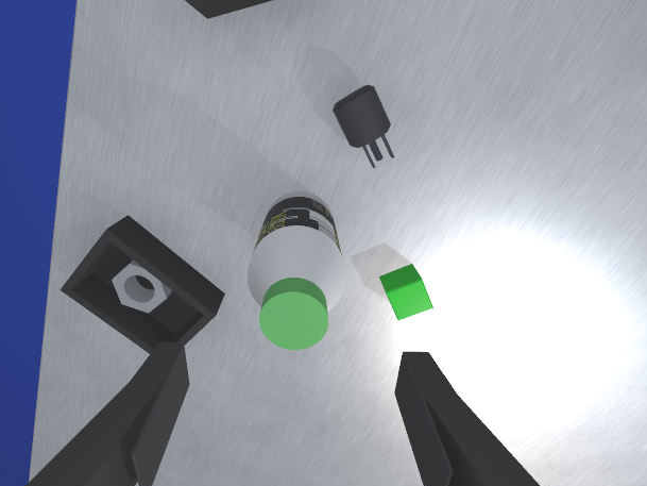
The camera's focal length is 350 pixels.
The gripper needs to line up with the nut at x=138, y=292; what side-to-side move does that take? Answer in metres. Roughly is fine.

0.13 m to the left.

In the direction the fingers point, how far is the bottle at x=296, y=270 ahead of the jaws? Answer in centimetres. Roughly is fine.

6 cm.

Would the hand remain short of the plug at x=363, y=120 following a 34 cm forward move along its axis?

No.

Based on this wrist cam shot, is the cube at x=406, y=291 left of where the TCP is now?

No.

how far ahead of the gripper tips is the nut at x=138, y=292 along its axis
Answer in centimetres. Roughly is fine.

16 cm.

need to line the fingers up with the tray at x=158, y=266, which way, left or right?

Left.

